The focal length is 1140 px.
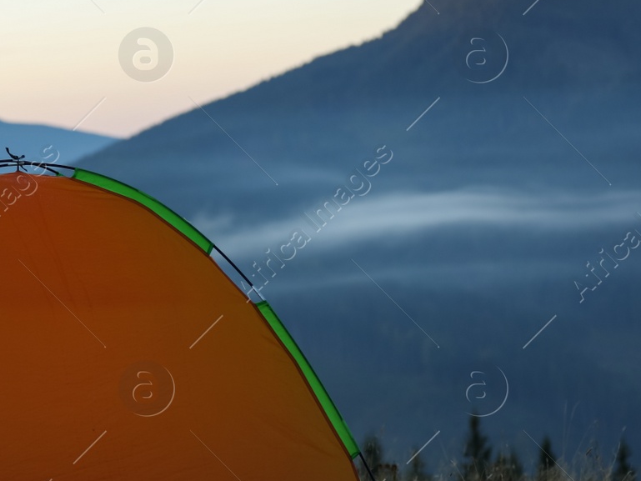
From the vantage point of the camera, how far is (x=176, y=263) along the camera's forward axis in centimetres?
841

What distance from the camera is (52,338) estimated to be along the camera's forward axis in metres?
8.09

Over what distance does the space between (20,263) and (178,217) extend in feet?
4.74

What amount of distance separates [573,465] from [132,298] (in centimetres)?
483

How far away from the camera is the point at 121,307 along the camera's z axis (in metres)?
8.22

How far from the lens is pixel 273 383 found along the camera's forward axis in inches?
322

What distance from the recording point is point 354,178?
15.5 meters

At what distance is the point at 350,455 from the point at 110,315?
6.58 feet

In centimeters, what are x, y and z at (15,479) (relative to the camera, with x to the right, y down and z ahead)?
(-209, 164, 779)

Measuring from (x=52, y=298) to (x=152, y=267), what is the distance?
2.44ft

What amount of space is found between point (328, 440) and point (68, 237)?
7.88 feet

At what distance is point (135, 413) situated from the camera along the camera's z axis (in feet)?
26.2

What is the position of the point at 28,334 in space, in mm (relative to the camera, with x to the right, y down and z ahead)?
(-2075, 670, 8077)

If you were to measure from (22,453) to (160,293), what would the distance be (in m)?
1.46

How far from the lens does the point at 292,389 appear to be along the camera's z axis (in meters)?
8.22

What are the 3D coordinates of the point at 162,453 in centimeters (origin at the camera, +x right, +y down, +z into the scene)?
(-110, 148, 792)

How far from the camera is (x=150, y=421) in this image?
26.1 feet

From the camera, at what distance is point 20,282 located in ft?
26.9
